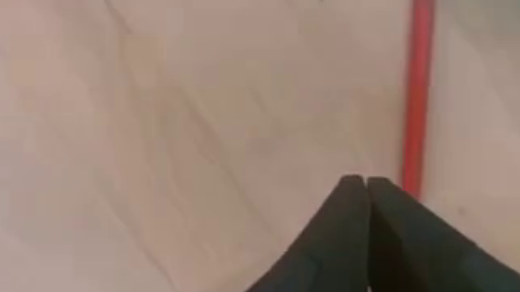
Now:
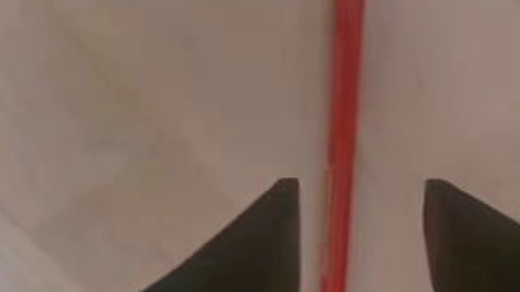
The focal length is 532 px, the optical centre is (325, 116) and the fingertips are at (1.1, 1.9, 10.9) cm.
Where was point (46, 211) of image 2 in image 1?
[202, 286]
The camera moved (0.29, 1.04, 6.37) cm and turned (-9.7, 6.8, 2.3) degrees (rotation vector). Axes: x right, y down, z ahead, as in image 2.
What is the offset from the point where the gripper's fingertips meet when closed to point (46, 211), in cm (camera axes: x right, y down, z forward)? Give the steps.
Same point in image 1: (202, 286)
Lens distortion: small
With the camera's turn undone = (202, 286) rotated by (9.7, -6.8, -2.3) degrees = (145, 201)
Disparity in x = 145 - 46 = 99 px
Pixels from centre = 145 - 325 = -180 px
Depth = (focal length * move right - pixels from centre * move ahead) / disparity = (532 * 0.29 - (-180) * 6.37) / 99 = (154.28 - (-1146.6)) / 99 = 1300.88 / 99 = 13.1 cm
Right of the camera = (x - centre x) * depth / focal length = (46 - 325) * 13.1 / 532 = -6.9 cm
Down from the camera = (y - centre y) * depth / focal length = (211 - 116) * 13.1 / 532 = 2.3 cm
From the fingertips = (right, down, depth) - fingertips = (-6.9, 2.3, 13.1) - (1.1, 1.9, 10.9) = (-8.0, 0.4, 2.2) cm
Between the fingers? no
